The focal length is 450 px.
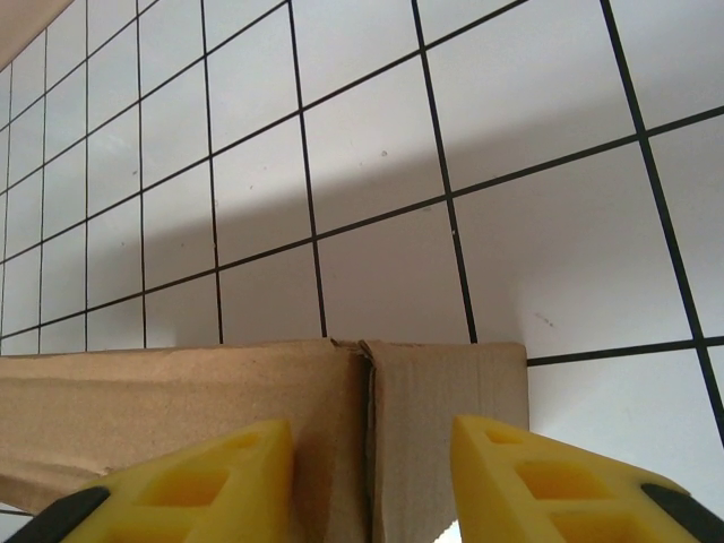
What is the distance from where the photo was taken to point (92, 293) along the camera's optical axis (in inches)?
18.02

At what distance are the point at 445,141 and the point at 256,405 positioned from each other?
207 millimetres

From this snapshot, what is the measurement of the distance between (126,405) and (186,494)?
3.65 inches

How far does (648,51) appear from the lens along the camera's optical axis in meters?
0.216

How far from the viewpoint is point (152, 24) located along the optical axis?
1.490ft

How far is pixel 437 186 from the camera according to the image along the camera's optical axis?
0.268 meters

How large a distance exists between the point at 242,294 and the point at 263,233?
5.0 cm

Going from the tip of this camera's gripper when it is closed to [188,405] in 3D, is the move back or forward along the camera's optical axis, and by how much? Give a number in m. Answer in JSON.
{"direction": "forward", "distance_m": 0.035}

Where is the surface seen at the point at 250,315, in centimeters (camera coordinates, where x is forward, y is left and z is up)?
(33.6, 8.4, -2.9)

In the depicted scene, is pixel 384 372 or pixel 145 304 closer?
pixel 384 372

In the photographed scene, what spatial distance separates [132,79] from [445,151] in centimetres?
37.1

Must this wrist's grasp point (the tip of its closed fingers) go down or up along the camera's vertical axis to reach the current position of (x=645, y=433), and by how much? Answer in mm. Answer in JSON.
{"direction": "down", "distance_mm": 37}

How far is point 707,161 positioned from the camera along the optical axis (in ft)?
0.653

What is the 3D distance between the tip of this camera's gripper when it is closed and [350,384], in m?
0.013

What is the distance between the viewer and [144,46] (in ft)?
1.501

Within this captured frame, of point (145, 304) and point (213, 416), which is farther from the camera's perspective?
point (145, 304)

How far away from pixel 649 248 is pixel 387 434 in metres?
0.176

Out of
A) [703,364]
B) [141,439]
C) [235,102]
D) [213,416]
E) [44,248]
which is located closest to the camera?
[213,416]

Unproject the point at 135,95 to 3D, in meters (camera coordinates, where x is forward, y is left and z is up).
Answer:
(0.456, 0.233, 0.186)

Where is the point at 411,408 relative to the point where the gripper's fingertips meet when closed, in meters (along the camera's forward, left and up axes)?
(0.015, -0.010, 0.002)

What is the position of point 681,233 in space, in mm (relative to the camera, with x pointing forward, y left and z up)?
(201, -145, 19)

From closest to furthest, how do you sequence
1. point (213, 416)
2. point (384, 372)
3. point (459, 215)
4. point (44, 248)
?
point (384, 372), point (213, 416), point (459, 215), point (44, 248)

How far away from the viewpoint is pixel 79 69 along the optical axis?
1.728 feet

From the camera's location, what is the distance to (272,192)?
1.109 feet

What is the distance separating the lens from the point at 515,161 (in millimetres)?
244

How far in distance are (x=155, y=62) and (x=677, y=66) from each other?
44.0 centimetres
